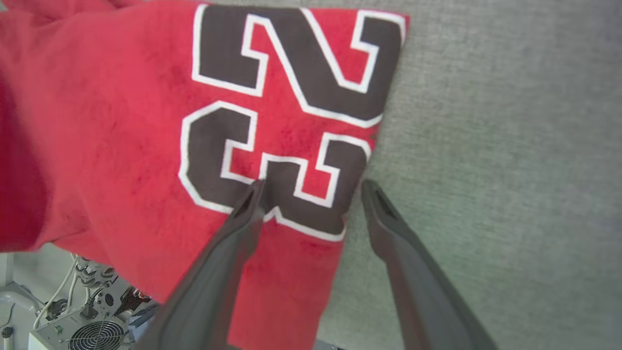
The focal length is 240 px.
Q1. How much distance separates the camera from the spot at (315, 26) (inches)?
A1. ~3.5 inches.

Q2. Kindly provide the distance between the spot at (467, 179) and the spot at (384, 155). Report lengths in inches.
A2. ~1.4 inches.

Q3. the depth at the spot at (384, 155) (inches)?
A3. ~4.1 inches.

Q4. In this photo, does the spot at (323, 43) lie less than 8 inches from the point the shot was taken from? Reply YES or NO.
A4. YES.

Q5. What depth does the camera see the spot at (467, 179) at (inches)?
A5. ~3.8 inches.

